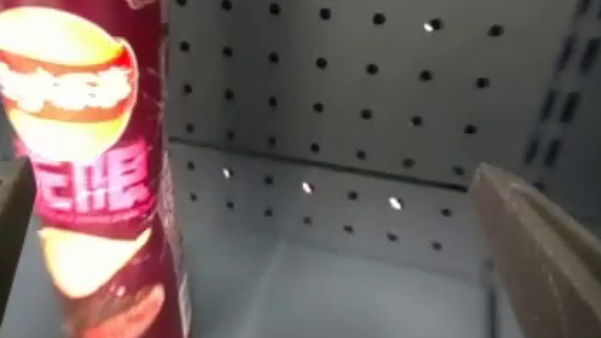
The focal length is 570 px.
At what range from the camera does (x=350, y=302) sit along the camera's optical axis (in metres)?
0.328

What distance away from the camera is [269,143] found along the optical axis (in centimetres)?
32.6

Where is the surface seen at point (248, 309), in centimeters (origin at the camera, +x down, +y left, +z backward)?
(7.9, 3.0, -31.7)

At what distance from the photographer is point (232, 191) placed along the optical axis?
35.4 cm

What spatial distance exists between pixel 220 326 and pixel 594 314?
0.248 m

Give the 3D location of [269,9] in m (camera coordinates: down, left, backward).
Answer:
(-0.078, 0.016, -0.283)

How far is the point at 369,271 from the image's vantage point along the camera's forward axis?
1.135 ft

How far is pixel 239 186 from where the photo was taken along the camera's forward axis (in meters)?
0.349

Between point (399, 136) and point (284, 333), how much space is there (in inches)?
4.78

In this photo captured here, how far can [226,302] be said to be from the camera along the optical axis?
1.054 ft

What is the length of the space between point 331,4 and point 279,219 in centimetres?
13.7

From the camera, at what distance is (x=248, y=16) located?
28.7 centimetres

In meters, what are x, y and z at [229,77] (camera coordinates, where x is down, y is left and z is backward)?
(-0.050, 0.040, -0.309)

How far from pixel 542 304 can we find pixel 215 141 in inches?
10.17

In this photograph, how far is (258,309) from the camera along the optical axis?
0.318m

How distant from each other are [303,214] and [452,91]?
113 mm

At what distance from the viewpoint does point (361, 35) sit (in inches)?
10.97

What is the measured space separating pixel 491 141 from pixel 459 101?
0.027 m
